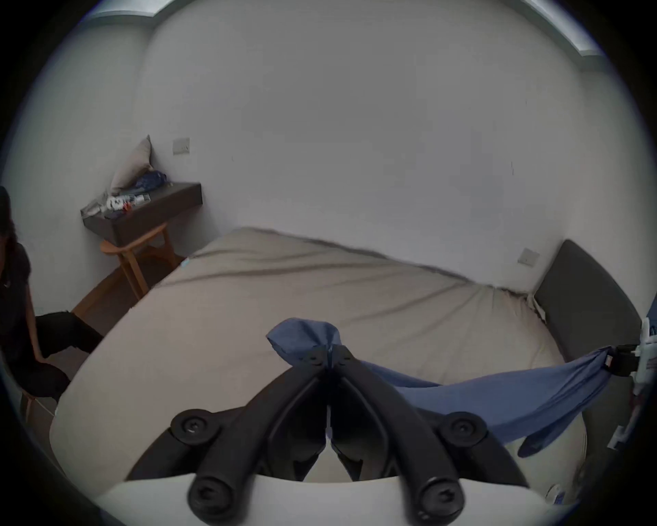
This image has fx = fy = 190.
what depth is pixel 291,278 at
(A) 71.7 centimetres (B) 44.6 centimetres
A
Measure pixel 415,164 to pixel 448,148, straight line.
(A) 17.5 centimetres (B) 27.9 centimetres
A
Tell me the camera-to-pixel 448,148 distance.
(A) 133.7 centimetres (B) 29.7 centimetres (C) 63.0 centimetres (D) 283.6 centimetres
C
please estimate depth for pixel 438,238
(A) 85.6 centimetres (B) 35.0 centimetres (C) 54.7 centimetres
A
